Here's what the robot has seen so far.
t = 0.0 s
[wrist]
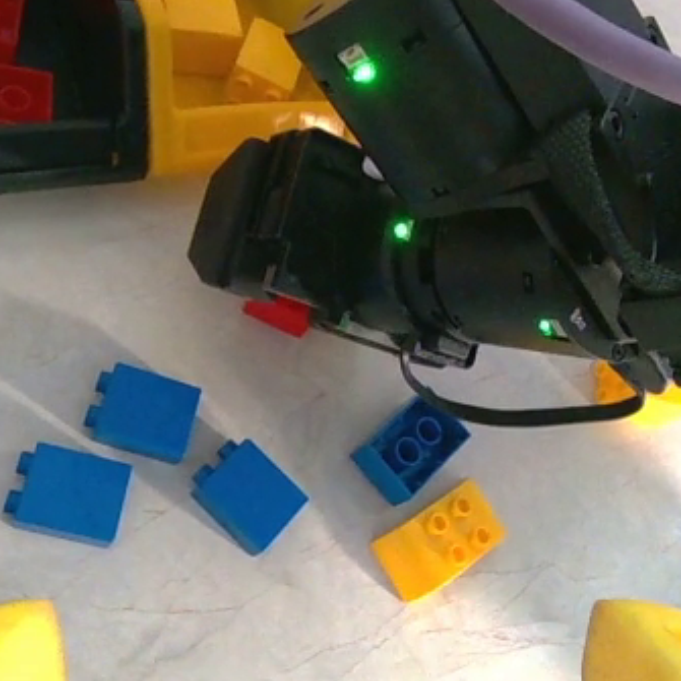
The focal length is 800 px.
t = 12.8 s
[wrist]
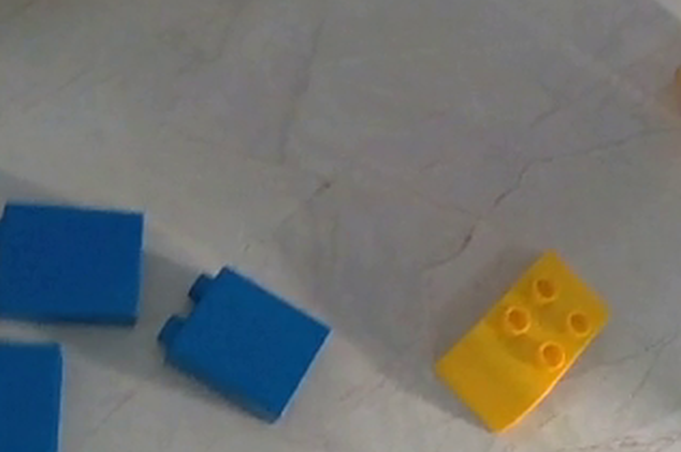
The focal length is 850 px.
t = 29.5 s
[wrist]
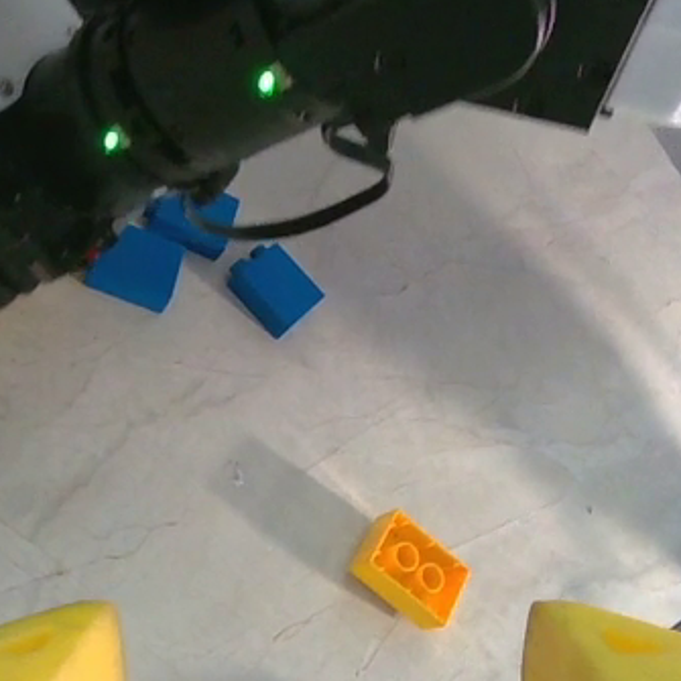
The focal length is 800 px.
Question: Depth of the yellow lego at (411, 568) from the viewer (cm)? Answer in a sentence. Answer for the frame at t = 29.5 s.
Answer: I'd estimate 36.5 centimetres.

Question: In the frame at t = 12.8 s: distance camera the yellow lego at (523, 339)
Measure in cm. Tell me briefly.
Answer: Approximately 27.5 centimetres.

